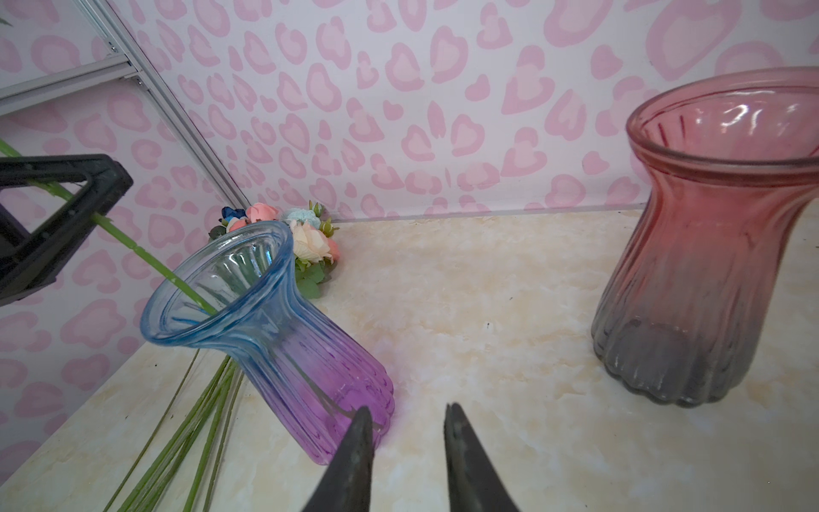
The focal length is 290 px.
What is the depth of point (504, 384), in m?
0.297
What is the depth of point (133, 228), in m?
0.612
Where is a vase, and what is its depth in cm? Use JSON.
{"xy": [723, 137], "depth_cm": 17.3}
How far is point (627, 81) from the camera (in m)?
0.355
